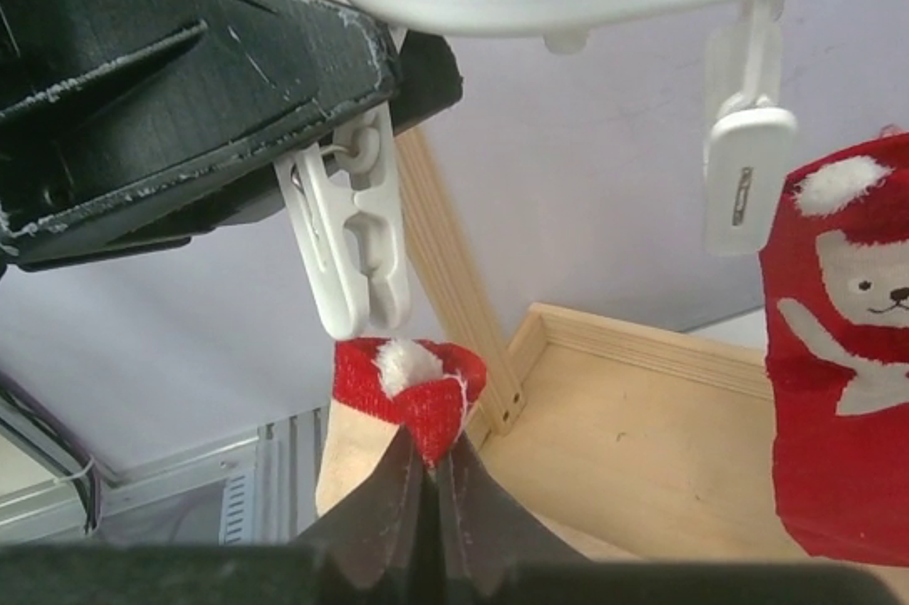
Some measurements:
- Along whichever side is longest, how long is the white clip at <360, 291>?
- 0.037 m
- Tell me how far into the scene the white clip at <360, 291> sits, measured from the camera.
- 0.130 m
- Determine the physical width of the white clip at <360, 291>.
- 0.022 m
